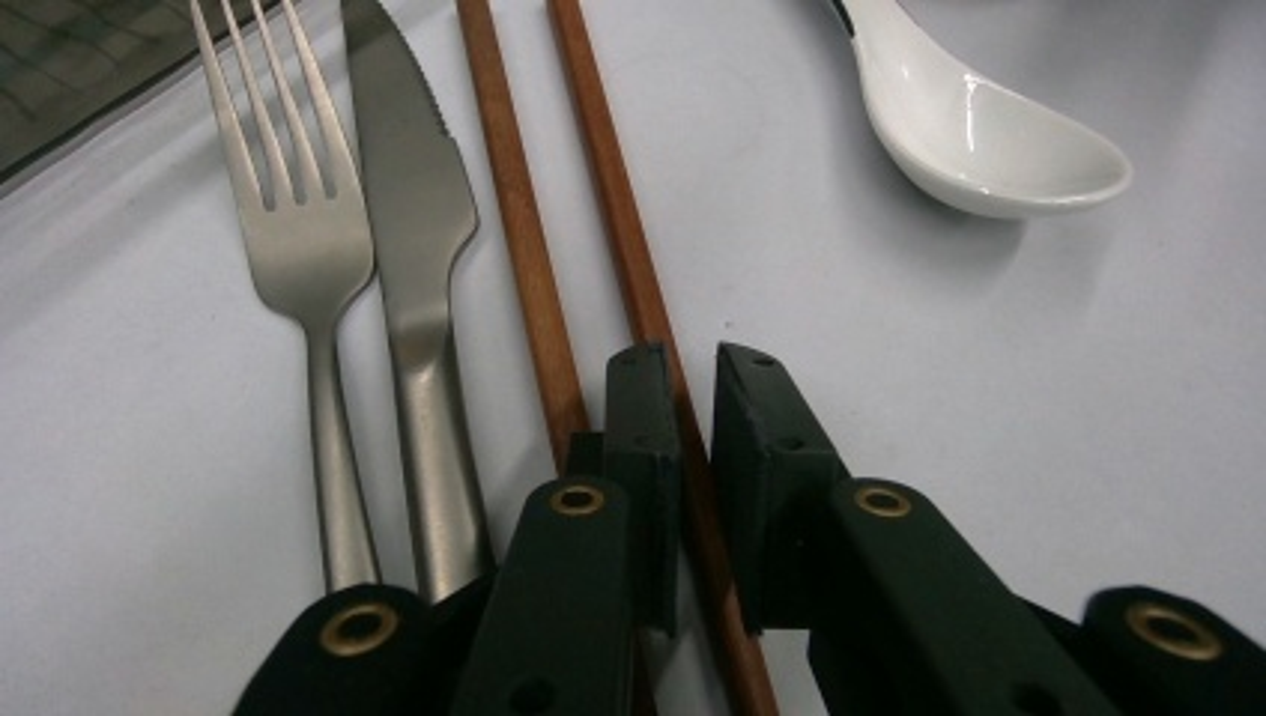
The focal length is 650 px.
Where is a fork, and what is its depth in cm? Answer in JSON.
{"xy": [306, 219], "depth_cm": 12.8}
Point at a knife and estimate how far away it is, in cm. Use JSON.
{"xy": [425, 216], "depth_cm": 13.1}
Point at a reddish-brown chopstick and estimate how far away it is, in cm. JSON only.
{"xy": [512, 177], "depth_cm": 13.5}
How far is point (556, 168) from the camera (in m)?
0.142
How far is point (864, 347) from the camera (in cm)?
12.6
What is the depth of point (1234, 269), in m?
0.139
